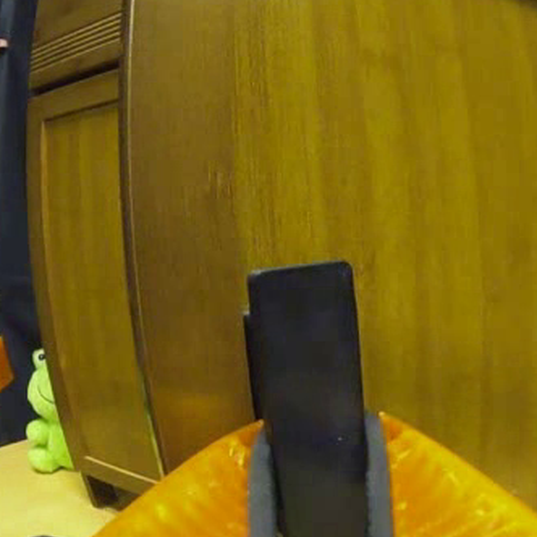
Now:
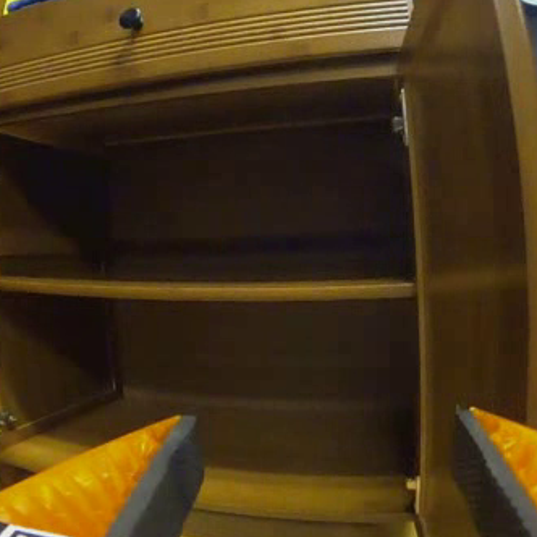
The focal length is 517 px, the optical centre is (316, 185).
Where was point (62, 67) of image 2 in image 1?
[138, 21]
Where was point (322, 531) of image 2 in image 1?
out of view
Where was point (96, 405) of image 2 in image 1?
hidden
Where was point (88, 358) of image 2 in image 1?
hidden
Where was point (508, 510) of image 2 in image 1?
on the gripper
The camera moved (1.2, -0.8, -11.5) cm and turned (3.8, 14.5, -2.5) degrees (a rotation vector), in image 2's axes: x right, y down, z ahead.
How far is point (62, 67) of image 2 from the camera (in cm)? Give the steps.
Same point in image 1: (138, 21)
Lens distortion: too large to triangulate
Depth by eye ≈ 53.8 cm
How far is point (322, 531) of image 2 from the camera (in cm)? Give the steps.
Same point in image 1: out of view, so can't triangulate
Depth by eye ≈ 54.2 cm
